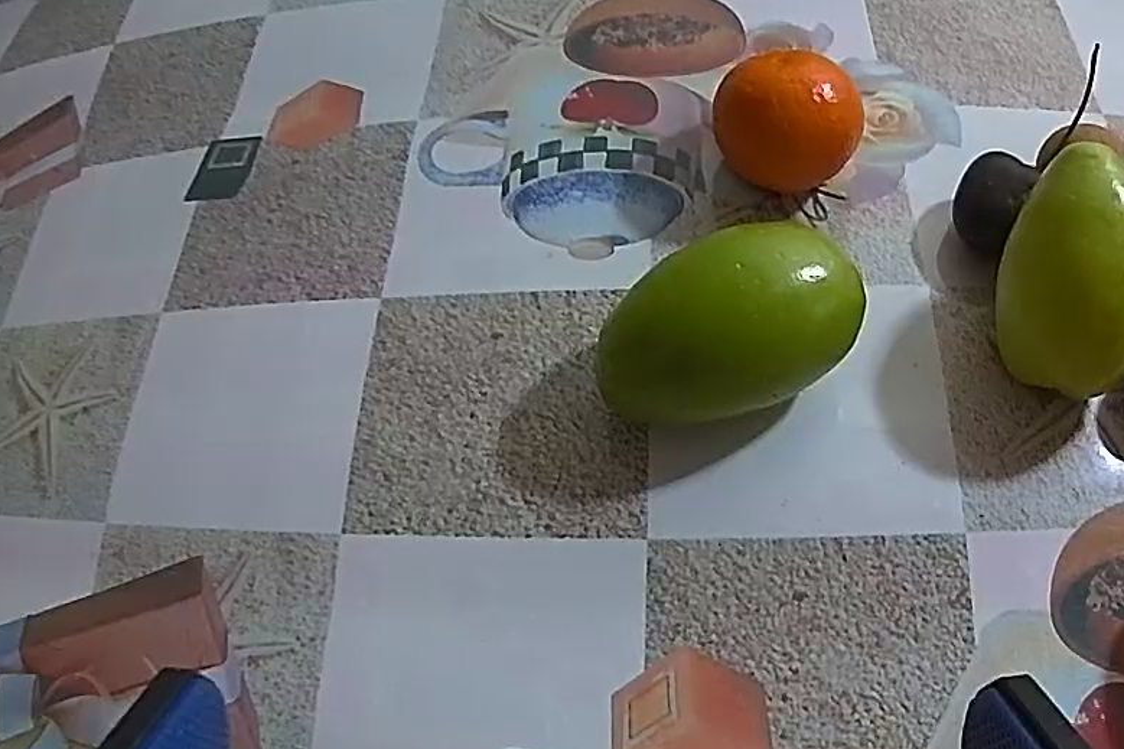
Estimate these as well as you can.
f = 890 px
From the camera's view, which side of the green mango-like fruit near (745,315) should I push, right or left, to slide it away from the green pear-shaped fruit near (1081,269)?
Right

If motion from the green pear-shaped fruit near (1081,269)'s position to the green mango-like fruit near (745,315)'s position continued one more equal step, would it end up to the left or right of the green mango-like fruit near (745,315)?
Left

